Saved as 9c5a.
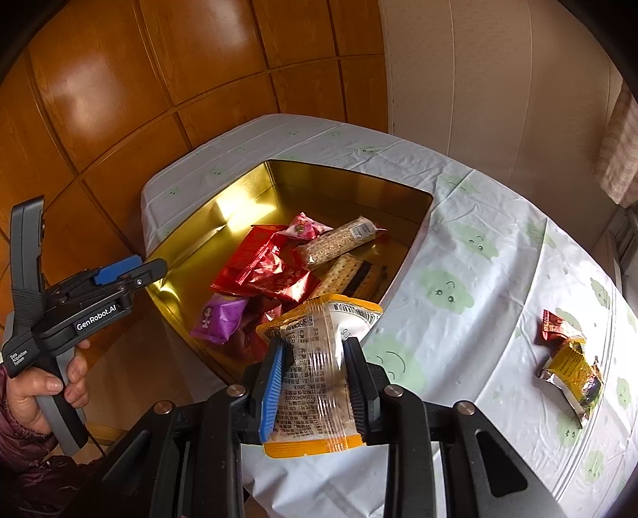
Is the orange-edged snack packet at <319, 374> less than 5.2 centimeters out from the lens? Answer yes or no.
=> no
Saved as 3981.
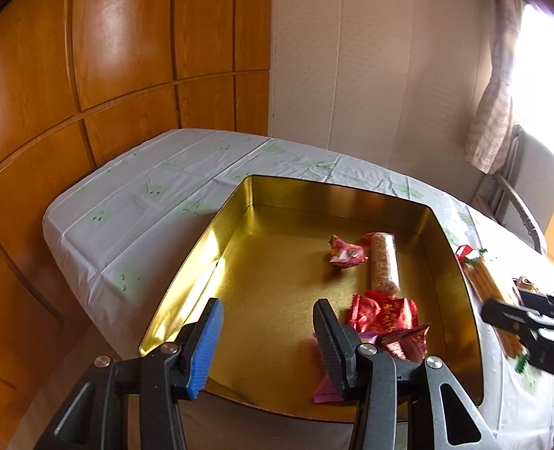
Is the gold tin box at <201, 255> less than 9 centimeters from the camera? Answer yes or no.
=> no
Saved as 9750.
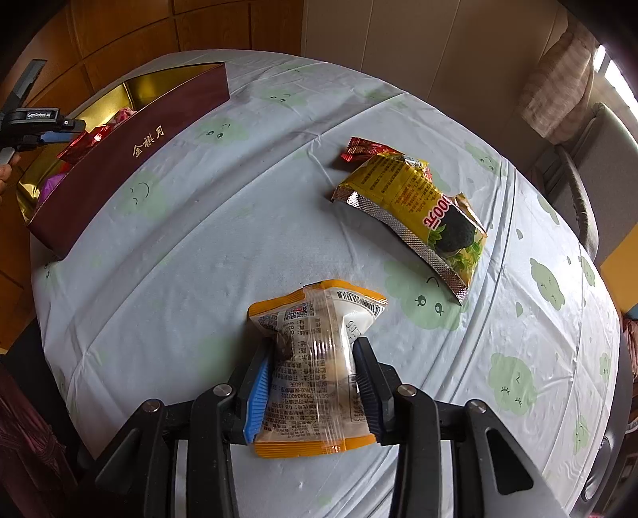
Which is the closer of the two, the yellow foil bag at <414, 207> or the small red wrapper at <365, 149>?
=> the yellow foil bag
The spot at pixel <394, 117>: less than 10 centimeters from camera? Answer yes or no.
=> no
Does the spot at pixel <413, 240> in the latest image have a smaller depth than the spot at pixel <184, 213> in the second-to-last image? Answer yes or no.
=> yes
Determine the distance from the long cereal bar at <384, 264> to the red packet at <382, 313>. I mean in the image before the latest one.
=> 6 centimeters
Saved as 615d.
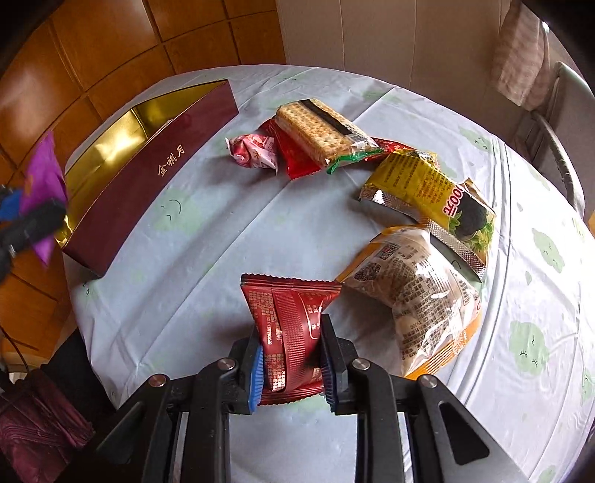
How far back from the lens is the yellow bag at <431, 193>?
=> 13 centimeters
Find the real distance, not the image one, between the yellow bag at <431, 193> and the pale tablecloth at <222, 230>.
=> 15 centimeters
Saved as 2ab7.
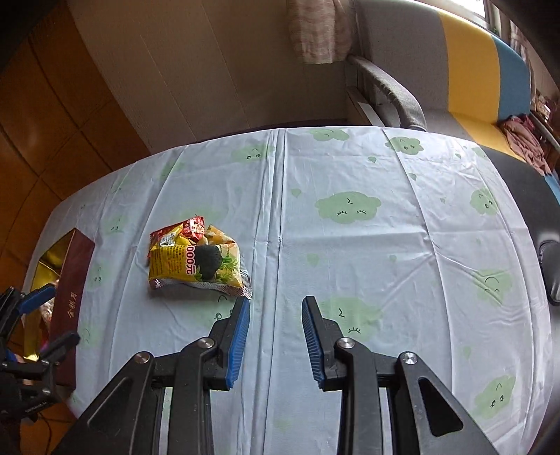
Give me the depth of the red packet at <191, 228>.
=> 23 centimeters
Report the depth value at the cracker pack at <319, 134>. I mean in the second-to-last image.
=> 16 centimeters
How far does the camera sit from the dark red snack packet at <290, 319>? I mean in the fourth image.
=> 10 centimeters
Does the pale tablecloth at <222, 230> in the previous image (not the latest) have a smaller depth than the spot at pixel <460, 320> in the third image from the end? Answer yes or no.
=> no
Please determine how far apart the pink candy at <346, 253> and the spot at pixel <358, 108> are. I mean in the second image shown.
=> 122 centimeters
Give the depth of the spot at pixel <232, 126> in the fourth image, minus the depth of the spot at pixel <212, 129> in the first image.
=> -46 centimeters
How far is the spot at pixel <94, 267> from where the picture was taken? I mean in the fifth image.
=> 26 centimeters
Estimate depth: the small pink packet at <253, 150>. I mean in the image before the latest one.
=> 17 centimeters
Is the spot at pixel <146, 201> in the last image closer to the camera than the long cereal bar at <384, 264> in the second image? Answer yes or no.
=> no
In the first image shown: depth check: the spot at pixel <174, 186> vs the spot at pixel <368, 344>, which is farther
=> the spot at pixel <174, 186>
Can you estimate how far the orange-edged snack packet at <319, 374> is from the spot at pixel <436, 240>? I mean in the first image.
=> 24 centimeters
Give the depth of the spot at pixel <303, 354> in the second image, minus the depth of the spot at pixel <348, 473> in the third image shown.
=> 8 centimeters
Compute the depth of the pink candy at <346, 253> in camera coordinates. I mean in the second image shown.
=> 24 centimeters
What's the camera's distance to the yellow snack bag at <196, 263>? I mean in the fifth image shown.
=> 19 centimeters
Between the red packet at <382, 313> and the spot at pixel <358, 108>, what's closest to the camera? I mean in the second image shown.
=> the red packet at <382, 313>
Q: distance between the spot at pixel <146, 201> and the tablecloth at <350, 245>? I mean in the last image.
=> 32 centimeters
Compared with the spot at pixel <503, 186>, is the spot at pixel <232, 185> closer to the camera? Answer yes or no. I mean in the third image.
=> yes
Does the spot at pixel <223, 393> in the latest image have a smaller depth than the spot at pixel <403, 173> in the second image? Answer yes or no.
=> yes
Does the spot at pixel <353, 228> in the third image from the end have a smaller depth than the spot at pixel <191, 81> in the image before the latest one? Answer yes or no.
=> yes
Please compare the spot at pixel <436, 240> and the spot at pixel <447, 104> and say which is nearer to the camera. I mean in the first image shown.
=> the spot at pixel <436, 240>
